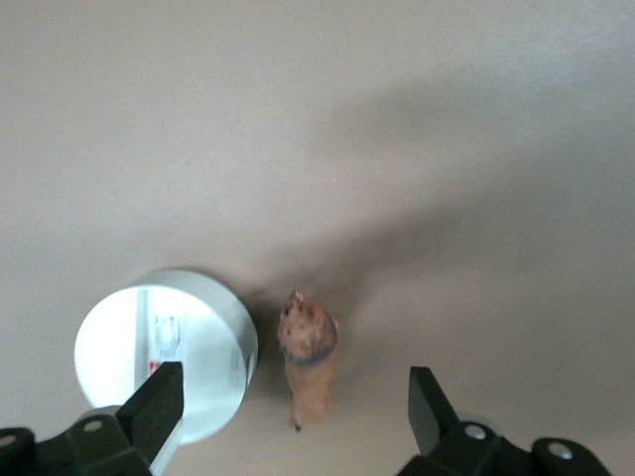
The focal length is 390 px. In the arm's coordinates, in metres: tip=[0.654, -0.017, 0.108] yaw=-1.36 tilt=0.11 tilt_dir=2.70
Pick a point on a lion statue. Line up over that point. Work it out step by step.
Lion statue: at (310, 362)
Spot straight below the gripper: (305, 349)
Offset right in the image ≈ 0.002 m
Offset up in the image ≈ -0.009 m
Image right, in the arm's axes = (cos(yaw), sin(yaw)) = (cos(-1.36), sin(-1.36)) = (0.209, -0.978)
Image up, in the arm's axes = (-sin(yaw), cos(yaw)) = (0.978, 0.209)
Move = offset right × image right + offset up × image up = 0.002 × (0.209, -0.978) + (-0.009) × (0.978, 0.209) = (-0.008, -0.004) m
Goal = tip + move = (0.654, -0.017) + (-0.008, -0.004) = (0.646, -0.021) m
Distance to move = √((-0.008)² + (-0.004)²) = 0.009 m
Lined up before the move (within 0.02 m)? 0.009 < 0.02, so yes
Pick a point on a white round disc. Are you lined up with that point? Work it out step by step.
White round disc: at (206, 357)
Spot straight below the gripper: (305, 349)
Offset right in the image ≈ -0.070 m
Offset up in the image ≈ -0.026 m
Image right, in the arm's axes = (cos(yaw), sin(yaw)) = (cos(-1.36), sin(-1.36)) = (0.209, -0.978)
Image up, in the arm's axes = (-sin(yaw), cos(yaw)) = (0.978, 0.209)
Move = offset right × image right + offset up × image up = -0.070 × (0.209, -0.978) + (-0.026) × (0.978, 0.209) = (-0.040, 0.063) m
Goal = tip + move = (0.654, -0.017) + (-0.040, 0.063) = (0.614, 0.046) m
Distance to move = √((-0.040)² + 0.063²) = 0.075 m
Lined up (within 0.02 m)? 0.075 ≥ 0.02, so no
